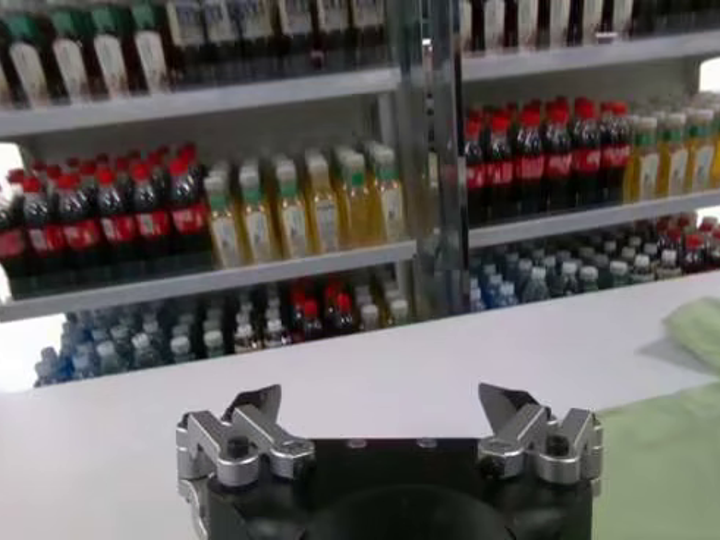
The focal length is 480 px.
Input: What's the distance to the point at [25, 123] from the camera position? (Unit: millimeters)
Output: 890 millimetres
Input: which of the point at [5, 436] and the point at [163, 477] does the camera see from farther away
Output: The point at [5, 436]
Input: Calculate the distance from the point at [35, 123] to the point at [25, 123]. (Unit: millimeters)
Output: 17 millimetres
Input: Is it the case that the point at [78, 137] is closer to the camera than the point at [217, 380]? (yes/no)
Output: No
